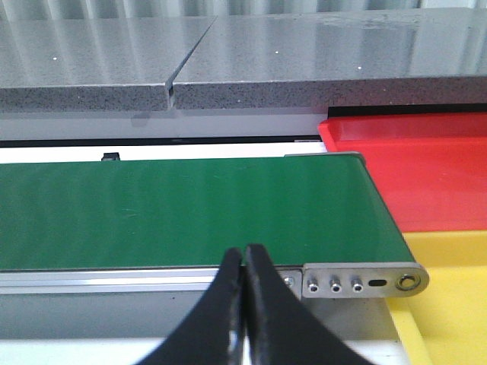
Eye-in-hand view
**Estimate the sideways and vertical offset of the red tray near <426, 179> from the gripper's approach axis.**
right: 21.9 cm and down: 9.5 cm

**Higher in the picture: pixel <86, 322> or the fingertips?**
the fingertips

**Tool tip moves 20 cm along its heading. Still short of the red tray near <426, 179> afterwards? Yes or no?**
yes

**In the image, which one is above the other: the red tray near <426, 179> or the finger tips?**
the red tray near <426, 179>

